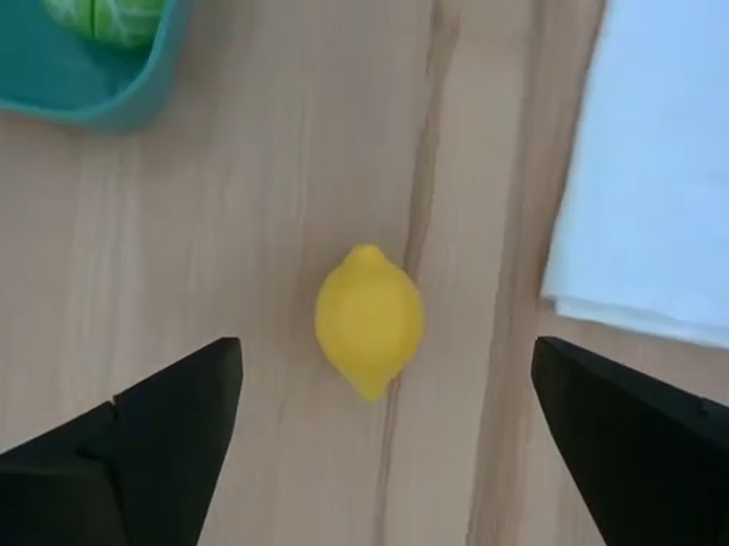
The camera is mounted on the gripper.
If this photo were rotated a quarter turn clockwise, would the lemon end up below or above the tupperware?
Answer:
below
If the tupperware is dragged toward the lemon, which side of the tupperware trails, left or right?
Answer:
left
